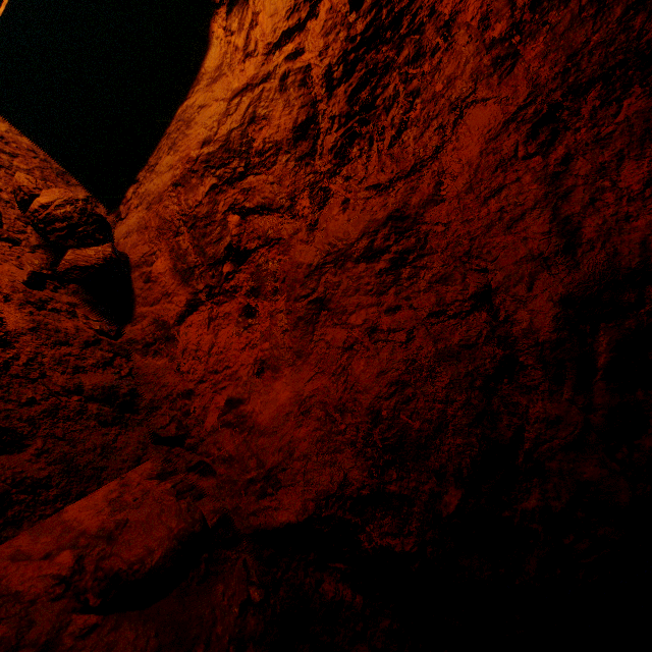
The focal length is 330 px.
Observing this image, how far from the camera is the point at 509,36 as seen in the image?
1.10 meters

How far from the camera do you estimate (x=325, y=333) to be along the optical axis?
118 cm

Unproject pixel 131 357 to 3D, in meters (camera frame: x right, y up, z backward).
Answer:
(-0.85, -0.14, -1.43)

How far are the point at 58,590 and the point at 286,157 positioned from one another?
151 centimetres

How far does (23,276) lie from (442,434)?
1.62 meters

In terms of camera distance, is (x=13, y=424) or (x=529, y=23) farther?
(x=529, y=23)

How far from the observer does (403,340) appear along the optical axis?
105cm

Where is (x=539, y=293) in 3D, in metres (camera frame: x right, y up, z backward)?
(0.64, 0.10, -0.98)

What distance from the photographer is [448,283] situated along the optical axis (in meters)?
1.08

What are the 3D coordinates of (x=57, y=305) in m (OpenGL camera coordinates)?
(-1.09, 0.08, -1.33)

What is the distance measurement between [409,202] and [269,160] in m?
0.65

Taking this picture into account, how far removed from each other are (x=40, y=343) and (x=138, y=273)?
584 millimetres

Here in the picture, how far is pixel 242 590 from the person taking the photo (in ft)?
2.54

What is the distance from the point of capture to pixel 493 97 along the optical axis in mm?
1130

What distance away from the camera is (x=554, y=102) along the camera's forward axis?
3.47ft

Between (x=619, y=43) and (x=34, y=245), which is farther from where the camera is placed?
(x=34, y=245)

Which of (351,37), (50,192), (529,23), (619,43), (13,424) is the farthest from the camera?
(50,192)

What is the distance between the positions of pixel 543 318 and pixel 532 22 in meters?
0.98

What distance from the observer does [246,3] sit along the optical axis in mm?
1545

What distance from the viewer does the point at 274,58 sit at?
148 cm

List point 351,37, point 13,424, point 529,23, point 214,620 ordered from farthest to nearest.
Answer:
point 351,37, point 529,23, point 13,424, point 214,620

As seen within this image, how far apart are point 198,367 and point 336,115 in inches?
46.8
